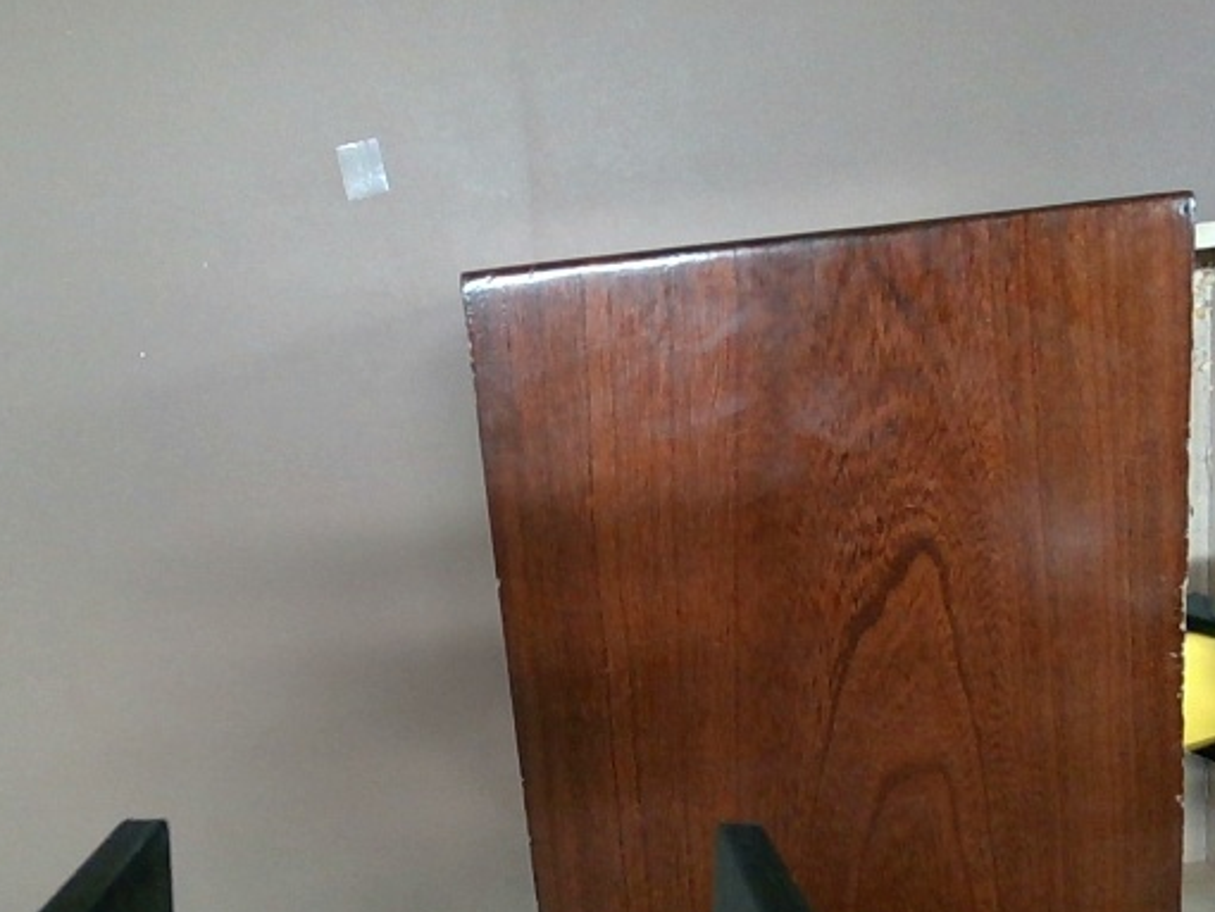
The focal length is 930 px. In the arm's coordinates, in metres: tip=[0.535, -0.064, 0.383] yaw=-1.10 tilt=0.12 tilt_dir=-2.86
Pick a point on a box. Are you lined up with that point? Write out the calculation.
Box: pixel (851, 627)
Spot straight below the gripper: (499, 467)
Offset right in the image ≈ 0.136 m
Offset up in the image ≈ -0.026 m
Image right, in the arm's axes = (cos(yaw), sin(yaw)) = (cos(-1.10), sin(-1.10)) = (0.454, -0.891)
Image up, in the arm's axes = (-sin(yaw), cos(yaw)) = (0.891, 0.454)
Move = offset right · image right + offset up · image up = 0.136 · (0.454, -0.891) + (-0.026) · (0.891, 0.454) = (0.039, -0.133) m
New position = tip + move = (0.535, -0.064) + (0.039, -0.133) = (0.574, -0.197) m
Length of the move = √(0.039² + (-0.133)²) = 0.139 m
Lined up (within 0.02 m)? 0.139 ≥ 0.02, so no
